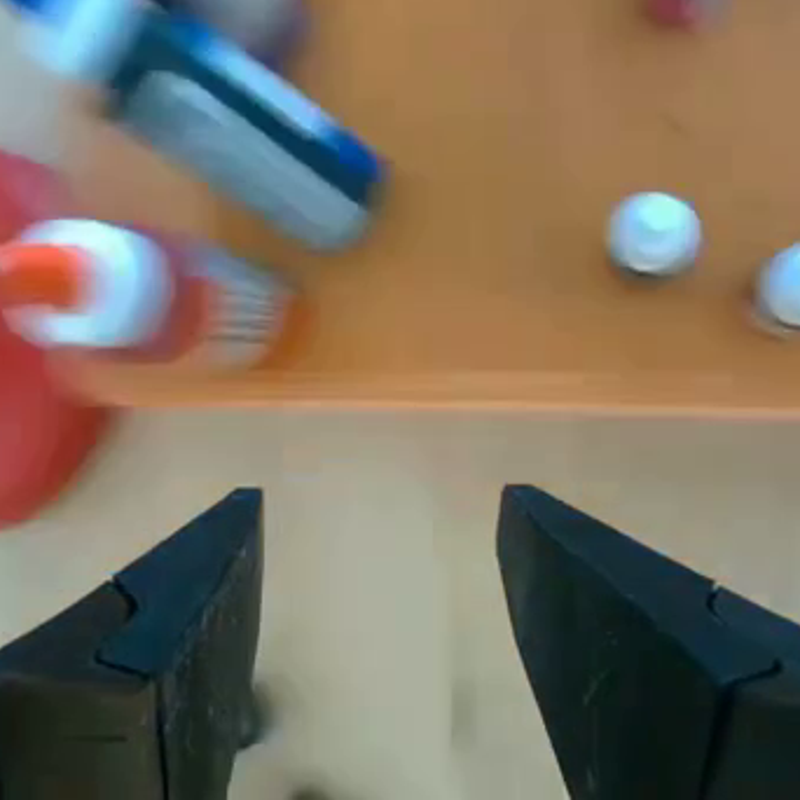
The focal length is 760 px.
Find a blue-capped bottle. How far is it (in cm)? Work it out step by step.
Location: (197, 99)
Endpoints: (143, 140), (214, 33)
Size in the image = √((214 − 143)² + (140 − 33)²) = 128 px
Physical size ≈ 3.2 cm
Distance = focal length × physical size / size in the image = 760 × 3.2 / 128 = 19.0 cm
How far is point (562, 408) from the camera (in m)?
0.217
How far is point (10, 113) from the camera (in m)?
0.293
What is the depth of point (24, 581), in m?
0.285
